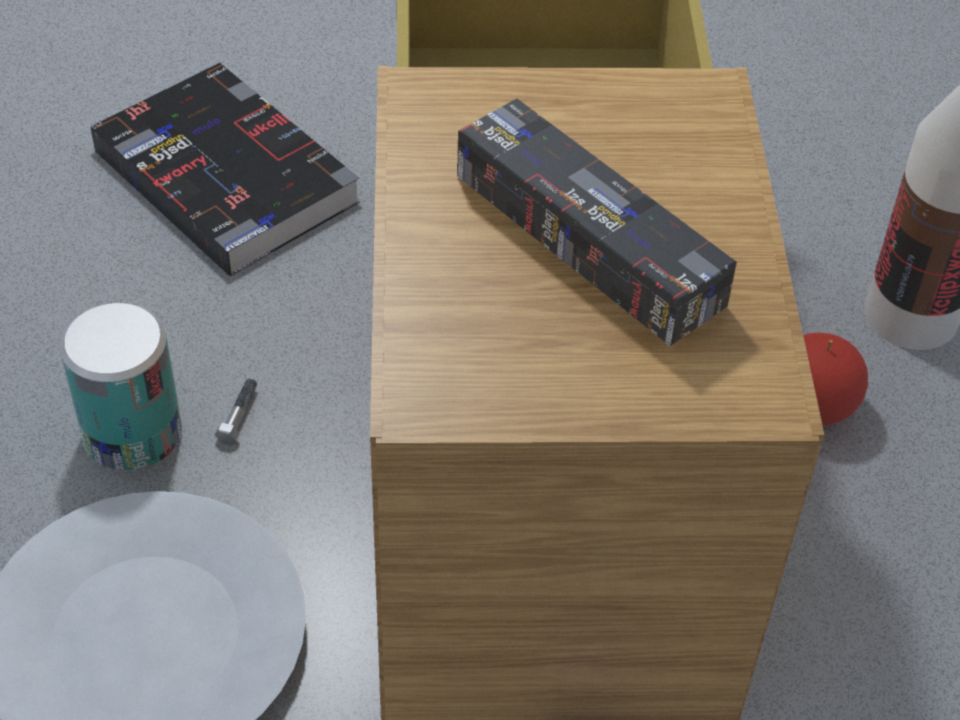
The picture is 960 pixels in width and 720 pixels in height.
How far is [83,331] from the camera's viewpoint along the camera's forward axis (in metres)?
1.152

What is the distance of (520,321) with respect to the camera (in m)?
0.894

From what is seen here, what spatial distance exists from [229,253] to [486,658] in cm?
47.4

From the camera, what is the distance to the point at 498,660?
39.37 inches

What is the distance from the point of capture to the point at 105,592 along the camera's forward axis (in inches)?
44.68

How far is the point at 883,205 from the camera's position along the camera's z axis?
4.662 ft

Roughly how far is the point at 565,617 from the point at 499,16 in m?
0.518

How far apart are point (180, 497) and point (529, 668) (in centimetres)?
31.0

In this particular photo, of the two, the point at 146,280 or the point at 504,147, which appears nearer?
the point at 504,147

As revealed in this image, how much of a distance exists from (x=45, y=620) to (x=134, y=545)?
0.081 meters

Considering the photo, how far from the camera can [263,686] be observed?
42.40 inches

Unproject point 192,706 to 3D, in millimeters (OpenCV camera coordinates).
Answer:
(-189, 228, 1076)

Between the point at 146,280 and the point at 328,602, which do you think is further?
the point at 146,280

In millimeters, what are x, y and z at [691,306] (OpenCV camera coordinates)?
(113, -29, 872)

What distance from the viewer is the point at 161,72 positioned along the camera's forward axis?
151.4 centimetres

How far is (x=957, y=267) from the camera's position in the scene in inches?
48.85

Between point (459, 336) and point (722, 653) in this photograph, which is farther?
point (722, 653)

